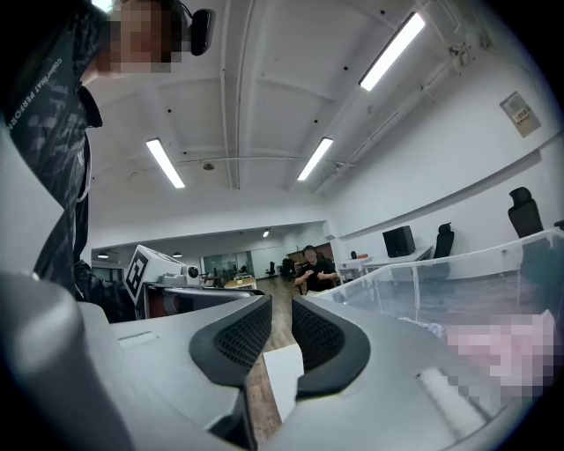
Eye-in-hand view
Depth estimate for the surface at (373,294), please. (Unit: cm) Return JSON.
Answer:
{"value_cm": 41.4}
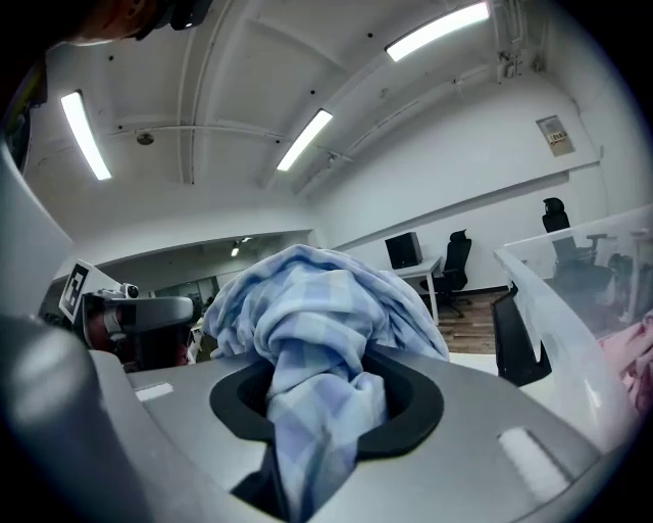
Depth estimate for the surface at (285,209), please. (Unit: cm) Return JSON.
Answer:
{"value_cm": 359.1}
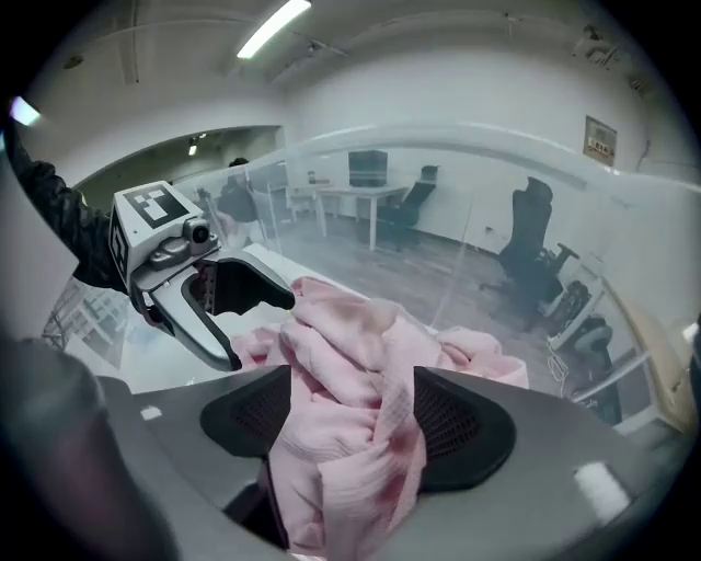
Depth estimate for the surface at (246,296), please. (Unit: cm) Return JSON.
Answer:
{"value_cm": 17.9}
